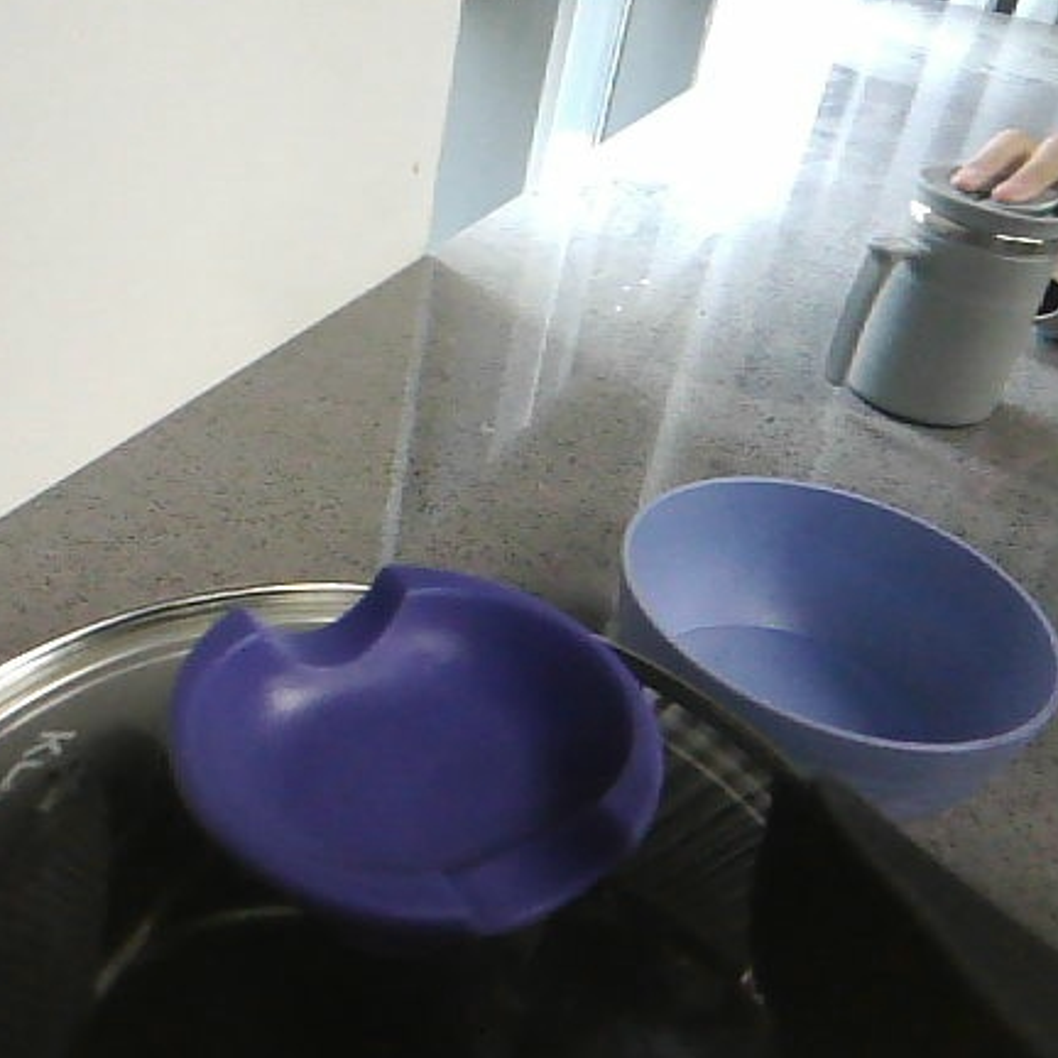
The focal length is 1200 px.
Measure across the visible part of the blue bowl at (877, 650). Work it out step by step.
Actual span ≈ 15.6 cm
Edge pixels: (653, 503), (1022, 749)
Apparent span = sqrt((1022 - 653)^2 + (749 - 503)^2) = 443 px
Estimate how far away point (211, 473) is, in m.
0.53
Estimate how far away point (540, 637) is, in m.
0.17
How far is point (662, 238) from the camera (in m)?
0.86
